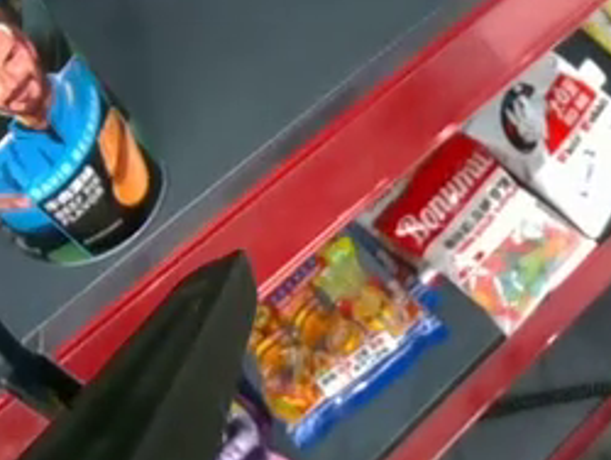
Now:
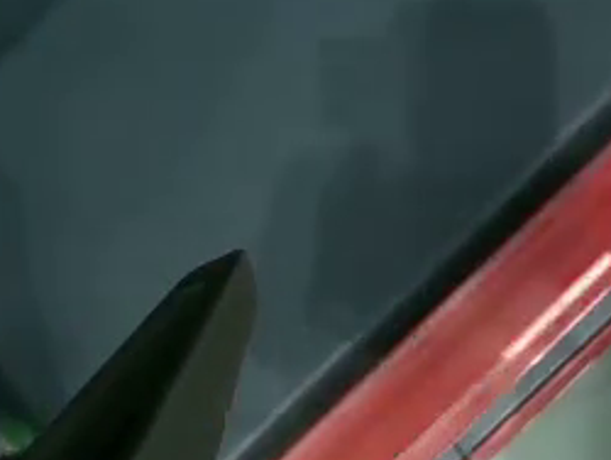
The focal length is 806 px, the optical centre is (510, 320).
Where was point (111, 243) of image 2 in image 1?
[210, 24]
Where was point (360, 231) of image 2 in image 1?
[378, 7]
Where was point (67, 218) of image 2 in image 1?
[180, 13]
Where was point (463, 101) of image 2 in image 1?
out of view
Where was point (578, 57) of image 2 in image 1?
out of view
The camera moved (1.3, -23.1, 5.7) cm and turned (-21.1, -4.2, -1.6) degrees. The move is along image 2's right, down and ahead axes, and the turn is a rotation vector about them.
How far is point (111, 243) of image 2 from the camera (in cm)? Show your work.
Match in image 1: (210, 24)
Lens distortion: small
Without the rotation = (210, 24) rotated by (21.1, 4.2, 1.6) degrees = (227, -382)
Shift in y = -382 - 243 = -625 px
Pixels from centre = -382 - 320 = -702 px
Depth = (focal length * move down - pixels from centre * move ahead) / shift = (806 * (-23.1) - (-702) * 5.7) / (-625) = (-18618.6 - (-4001.4)) / (-625) = -14617.2 / (-625) = 23.4 cm
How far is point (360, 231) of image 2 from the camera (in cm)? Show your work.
Match in image 1: (378, 7)
Lens distortion: small
Without the rotation = (378, 7) rotated by (21.1, 4.2, 1.6) degrees = (428, -412)
Shift in y = -412 - 231 = -643 px
Pixels from centre = -412 - 320 = -732 px
Depth = (focal length * move down - pixels from centre * move ahead) / shift = (806 * (-23.1) - (-732) * 5.7) / (-643) = (-18618.6 - (-4172.4)) / (-643) = -14446.2 / (-643) = 22.5 cm
